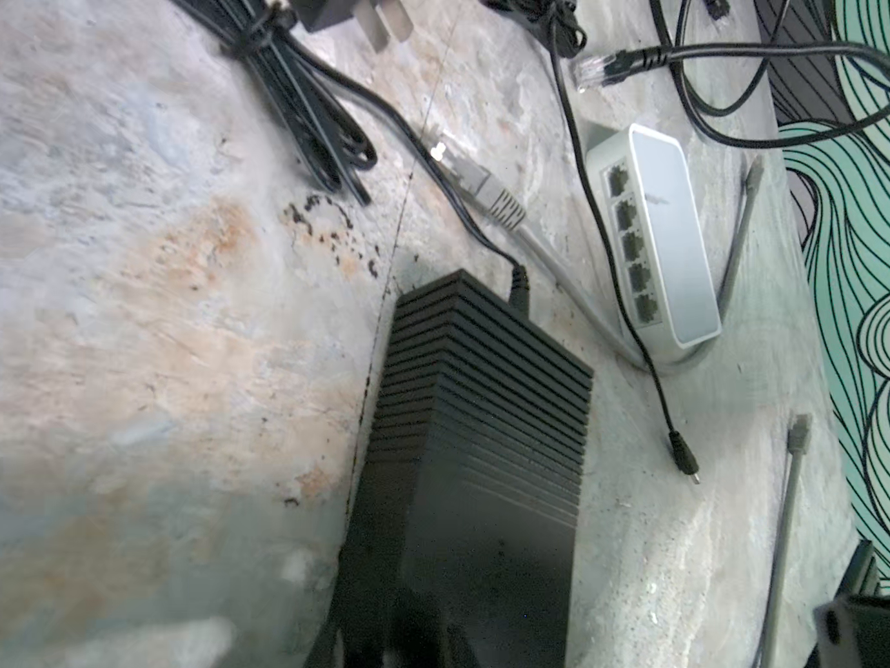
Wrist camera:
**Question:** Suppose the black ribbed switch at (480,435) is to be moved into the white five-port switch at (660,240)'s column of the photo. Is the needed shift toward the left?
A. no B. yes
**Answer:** A.

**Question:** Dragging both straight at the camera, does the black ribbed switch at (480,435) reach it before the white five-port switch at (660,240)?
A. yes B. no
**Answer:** A.

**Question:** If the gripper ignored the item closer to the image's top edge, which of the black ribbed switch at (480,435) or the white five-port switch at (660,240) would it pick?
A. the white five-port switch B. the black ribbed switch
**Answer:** B.

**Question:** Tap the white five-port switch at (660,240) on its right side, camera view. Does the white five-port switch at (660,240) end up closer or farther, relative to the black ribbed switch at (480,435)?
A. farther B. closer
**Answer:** B.

